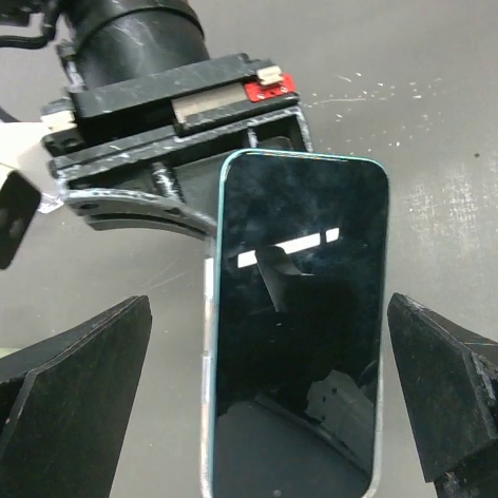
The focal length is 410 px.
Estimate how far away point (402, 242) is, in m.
0.30
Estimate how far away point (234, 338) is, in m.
0.16
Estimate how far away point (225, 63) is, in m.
0.15
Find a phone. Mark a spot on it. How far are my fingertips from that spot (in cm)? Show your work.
Where the fingertips would meet: at (267, 307), depth ≈ 14.9 cm
Phone: at (291, 426), depth ≈ 15.9 cm
Forward = object depth - fingertip depth = 15.9 - 14.9 = 1.0 cm
Right of the fingertips ≈ 0.9 cm
Down from the fingertips ≈ 4.8 cm
Straight-line distance = sqrt(forward^2 + right^2 + down^2) = sqrt(1.0^2 + 0.9^2 + 4.8^2) = 5.0 cm
